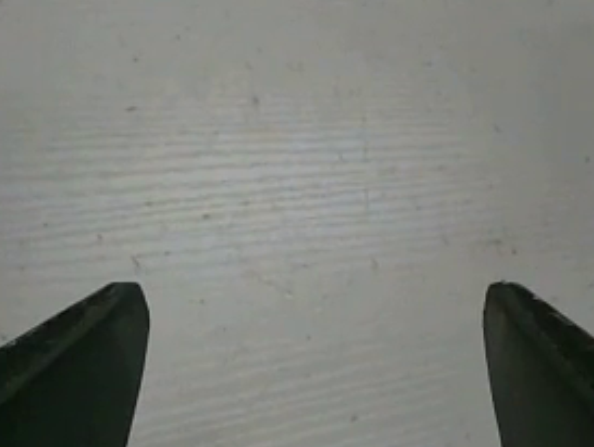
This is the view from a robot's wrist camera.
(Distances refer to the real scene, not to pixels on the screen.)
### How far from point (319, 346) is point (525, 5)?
161 millimetres

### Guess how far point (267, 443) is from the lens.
270 millimetres

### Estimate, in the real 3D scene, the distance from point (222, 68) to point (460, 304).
118 millimetres

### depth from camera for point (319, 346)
281 millimetres

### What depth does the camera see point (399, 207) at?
299 millimetres

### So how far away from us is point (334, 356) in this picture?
283 millimetres

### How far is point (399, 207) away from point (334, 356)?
58 millimetres

